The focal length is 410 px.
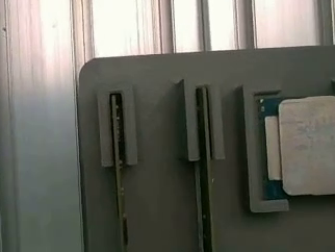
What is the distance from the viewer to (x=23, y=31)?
19.4 cm

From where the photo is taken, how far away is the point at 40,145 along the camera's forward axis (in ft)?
0.63

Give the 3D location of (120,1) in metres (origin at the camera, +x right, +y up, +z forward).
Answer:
(-0.023, 0.061, 0.201)

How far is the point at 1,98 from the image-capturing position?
0.19 metres

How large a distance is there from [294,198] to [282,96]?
48 millimetres

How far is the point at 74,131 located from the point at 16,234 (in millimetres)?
57

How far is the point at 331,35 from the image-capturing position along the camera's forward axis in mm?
213

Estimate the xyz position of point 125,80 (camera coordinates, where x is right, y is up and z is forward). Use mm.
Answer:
(-20, 21, 193)

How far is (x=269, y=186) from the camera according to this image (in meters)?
0.19

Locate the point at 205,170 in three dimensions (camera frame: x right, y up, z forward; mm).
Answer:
(15, -18, 170)

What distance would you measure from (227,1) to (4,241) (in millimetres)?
160

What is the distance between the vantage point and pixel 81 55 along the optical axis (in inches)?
7.84

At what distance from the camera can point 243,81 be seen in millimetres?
199

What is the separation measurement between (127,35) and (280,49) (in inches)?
2.89

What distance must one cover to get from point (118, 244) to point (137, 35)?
10.1 cm

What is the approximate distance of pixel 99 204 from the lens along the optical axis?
0.19 m

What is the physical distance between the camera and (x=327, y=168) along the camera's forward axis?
18.9cm

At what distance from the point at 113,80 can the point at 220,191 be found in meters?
0.07
